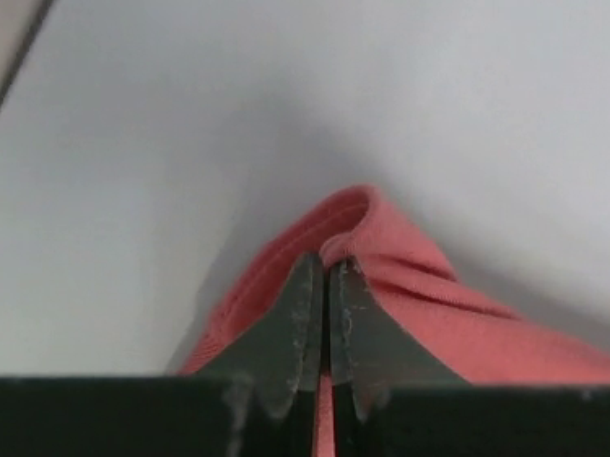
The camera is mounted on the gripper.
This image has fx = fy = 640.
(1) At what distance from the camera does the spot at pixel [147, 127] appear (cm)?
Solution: 16.7 cm.
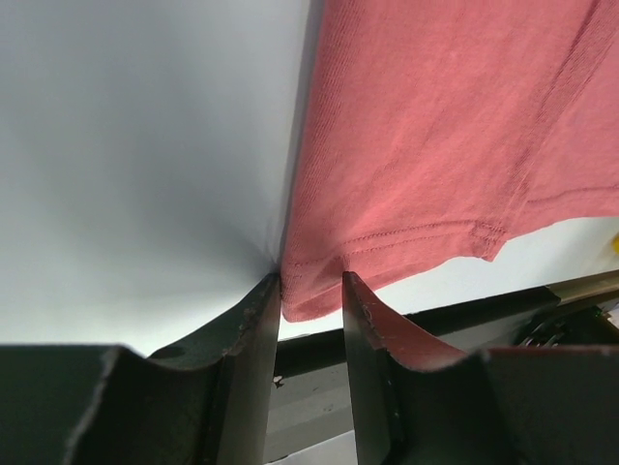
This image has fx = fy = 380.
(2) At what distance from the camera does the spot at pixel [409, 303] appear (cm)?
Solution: 22.0 cm.
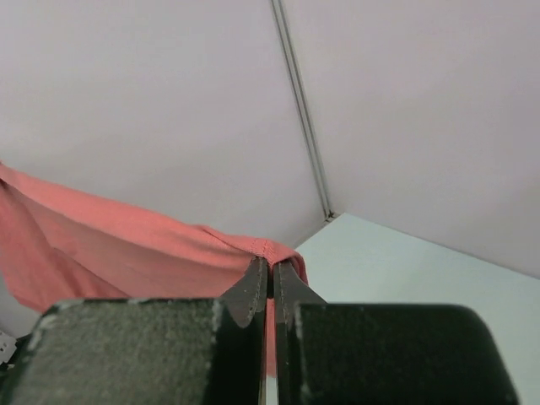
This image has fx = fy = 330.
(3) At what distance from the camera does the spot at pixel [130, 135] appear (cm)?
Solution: 61.9 cm.
